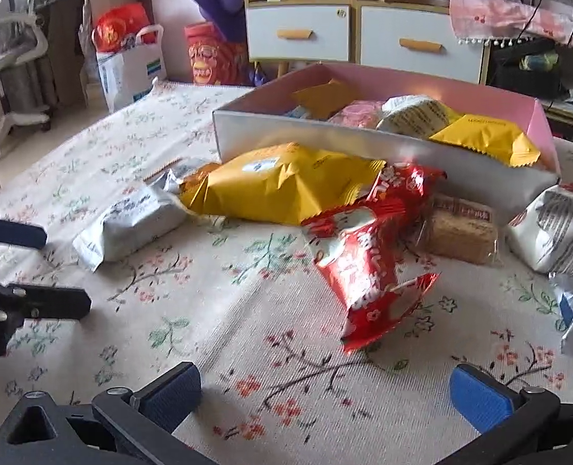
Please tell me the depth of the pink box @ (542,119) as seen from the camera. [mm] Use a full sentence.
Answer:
The distance from the camera to the pink box @ (542,119) is 269 mm.
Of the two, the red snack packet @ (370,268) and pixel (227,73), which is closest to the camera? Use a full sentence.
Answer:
Looking at the red snack packet @ (370,268) and pixel (227,73), what sits nearer the lens is the red snack packet @ (370,268).
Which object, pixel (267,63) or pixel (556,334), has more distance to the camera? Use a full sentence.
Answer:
Depth comparison of pixel (267,63) and pixel (556,334): the farther is pixel (267,63).
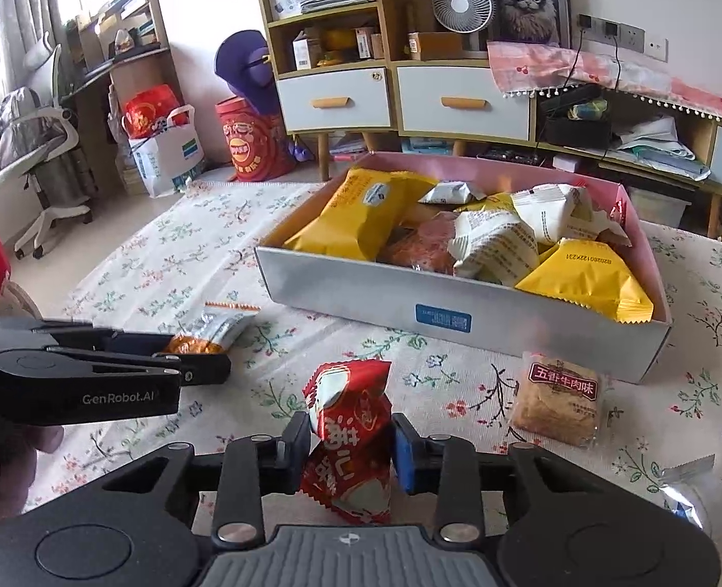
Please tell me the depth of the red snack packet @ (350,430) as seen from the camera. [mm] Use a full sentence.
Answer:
The distance from the camera to the red snack packet @ (350,430) is 115 mm.
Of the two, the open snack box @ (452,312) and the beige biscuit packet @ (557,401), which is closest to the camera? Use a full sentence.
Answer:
Looking at the open snack box @ (452,312) and the beige biscuit packet @ (557,401), what sits nearer the lens is the beige biscuit packet.
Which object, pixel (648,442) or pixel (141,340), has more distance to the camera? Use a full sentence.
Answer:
Depth comparison of pixel (648,442) and pixel (141,340): the farther is pixel (141,340).
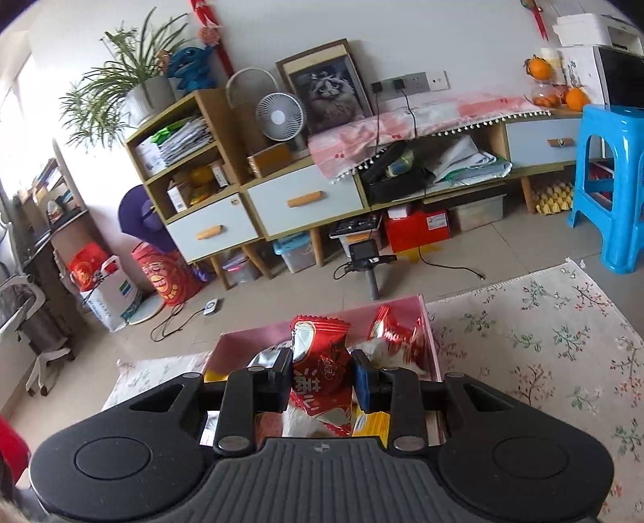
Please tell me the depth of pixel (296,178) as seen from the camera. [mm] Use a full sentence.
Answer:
The distance from the camera to pixel (296,178) is 941 mm.
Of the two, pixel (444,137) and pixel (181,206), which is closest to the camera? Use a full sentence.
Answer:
Looking at pixel (444,137) and pixel (181,206), what sits nearer the lens is pixel (444,137).
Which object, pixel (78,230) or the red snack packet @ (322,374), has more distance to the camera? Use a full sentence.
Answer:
Depth comparison of pixel (78,230) and the red snack packet @ (322,374): the farther is pixel (78,230).
